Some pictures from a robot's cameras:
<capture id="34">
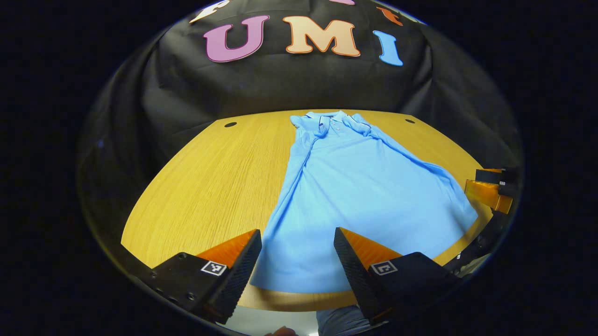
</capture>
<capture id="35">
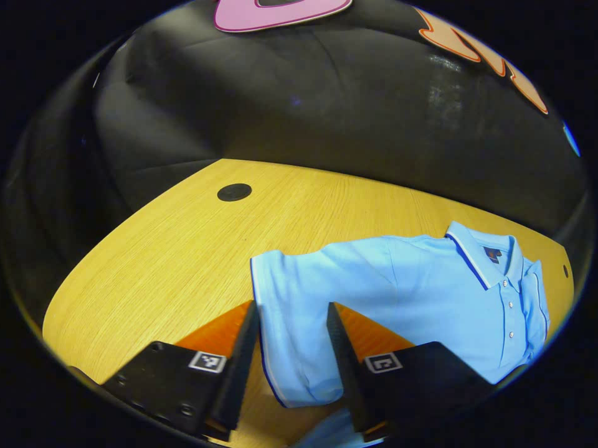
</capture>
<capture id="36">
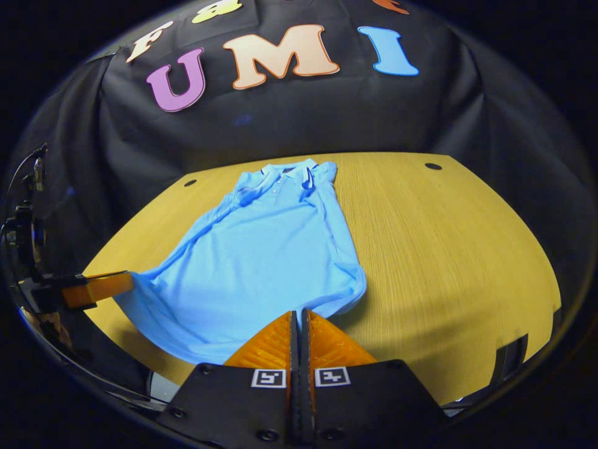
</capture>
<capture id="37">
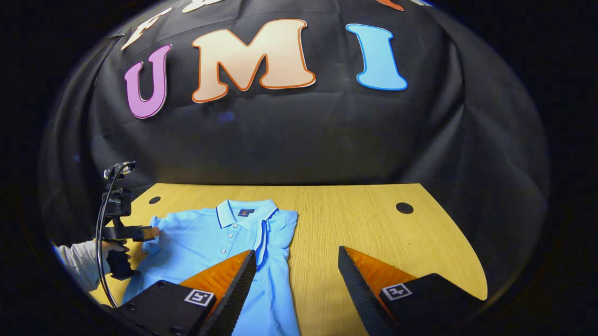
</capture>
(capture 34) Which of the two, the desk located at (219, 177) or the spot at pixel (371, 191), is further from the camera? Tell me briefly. The desk located at (219, 177) is deeper.
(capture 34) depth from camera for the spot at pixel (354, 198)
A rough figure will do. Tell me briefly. It's 0.22 m away.
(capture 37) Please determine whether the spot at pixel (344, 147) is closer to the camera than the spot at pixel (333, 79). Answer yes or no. no
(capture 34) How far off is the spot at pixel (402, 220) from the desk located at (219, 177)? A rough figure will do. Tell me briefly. The distance is about 0.34 m.
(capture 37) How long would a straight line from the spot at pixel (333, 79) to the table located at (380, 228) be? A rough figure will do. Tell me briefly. Somewhere around 0.45 m.
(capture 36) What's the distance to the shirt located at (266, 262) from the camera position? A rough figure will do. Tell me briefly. The shirt located at (266, 262) sits about 0.30 m away.
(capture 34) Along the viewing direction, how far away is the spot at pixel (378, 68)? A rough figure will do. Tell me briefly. I'd estimate 0.48 m.
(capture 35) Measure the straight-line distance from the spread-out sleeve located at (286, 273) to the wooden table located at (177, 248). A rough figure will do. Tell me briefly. The distance is about 0.12 m.
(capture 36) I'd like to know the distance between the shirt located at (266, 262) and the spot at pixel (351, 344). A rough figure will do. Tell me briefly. I'd say 0.23 m.
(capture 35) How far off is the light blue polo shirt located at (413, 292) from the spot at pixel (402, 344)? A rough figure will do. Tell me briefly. Around 0.08 m.
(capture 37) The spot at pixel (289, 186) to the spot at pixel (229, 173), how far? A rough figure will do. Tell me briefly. 0.21 m or so.
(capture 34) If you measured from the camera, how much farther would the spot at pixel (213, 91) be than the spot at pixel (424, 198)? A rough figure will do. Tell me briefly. It's 0.31 m farther away.
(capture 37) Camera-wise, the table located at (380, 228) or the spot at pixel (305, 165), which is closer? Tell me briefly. The table located at (380, 228).
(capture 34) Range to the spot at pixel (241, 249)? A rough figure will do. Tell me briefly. Depth: 0.10 m.
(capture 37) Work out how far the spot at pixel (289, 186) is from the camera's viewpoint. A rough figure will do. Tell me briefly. About 0.55 m.
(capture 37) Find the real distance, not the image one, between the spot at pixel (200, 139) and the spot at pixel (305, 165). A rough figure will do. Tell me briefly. They're about 0.35 m apart.
